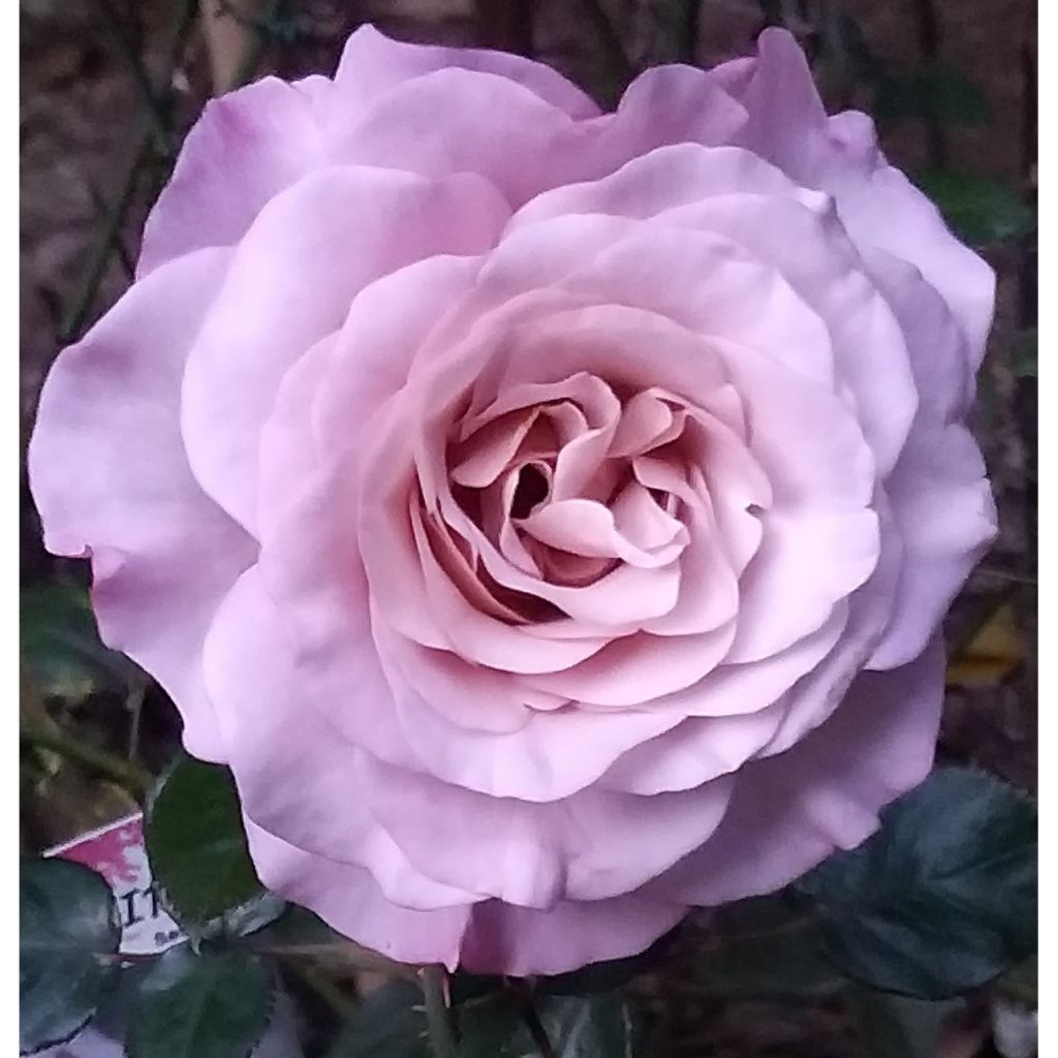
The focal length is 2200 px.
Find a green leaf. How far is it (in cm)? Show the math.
Position in the image: (935, 889)
Edge pixels: (848, 973), (1026, 802)
Size in the image = √((1026 − 848)² + (973 − 802)²) = 247 px
True size ≈ 3.3 cm
Depth = focal length × true size / size in the image = 2200 × 3.3 / 247 = 29.4 cm
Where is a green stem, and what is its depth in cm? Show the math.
Position in the image: (89, 758)
Edge pixels: (20, 728), (151, 785)
Size in the image = √((151 − 20)² + (785 − 728)²) = 143 px
True size ≈ 2.0 cm
Depth = focal length × true size / size in the image = 2200 × 2.0 / 143 = 30.8 cm
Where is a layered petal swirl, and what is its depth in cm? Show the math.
Position in the image: (533, 487)
Edge pixels: (148, 243), (933, 739)
Size in the image = √((933 − 148)² + (739 − 243)²) = 929 px
True size ≈ 9.7 cm
Depth = focal length × true size / size in the image = 2200 × 9.7 / 929 = 23.0 cm
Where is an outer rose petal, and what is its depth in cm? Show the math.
Position in the image: (138, 487)
Edge pixels: (122, 301), (189, 749)
Size in the image = √((189 − 122)² + (749 − 301)²) = 453 px
True size ≈ 4.8 cm
Depth = focal length × true size / size in the image = 2200 × 4.8 / 453 = 23.3 cm
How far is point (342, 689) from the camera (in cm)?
22.2
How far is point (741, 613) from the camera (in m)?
0.230
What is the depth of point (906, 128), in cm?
30.8
